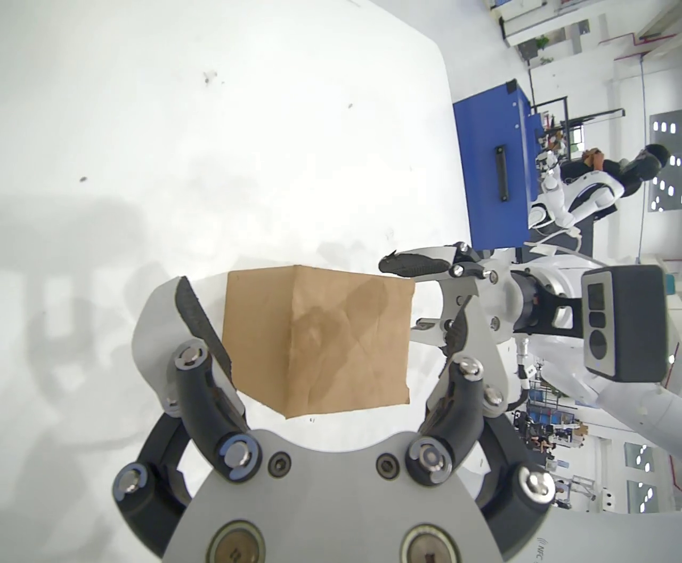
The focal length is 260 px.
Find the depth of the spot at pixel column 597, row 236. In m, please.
4.538 meters.
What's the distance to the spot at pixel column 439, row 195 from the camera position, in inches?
19.9 inches.
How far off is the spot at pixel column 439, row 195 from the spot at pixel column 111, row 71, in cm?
51.0 centimeters.
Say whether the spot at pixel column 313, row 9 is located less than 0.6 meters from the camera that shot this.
Yes.
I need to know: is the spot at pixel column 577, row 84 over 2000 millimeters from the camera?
Yes.
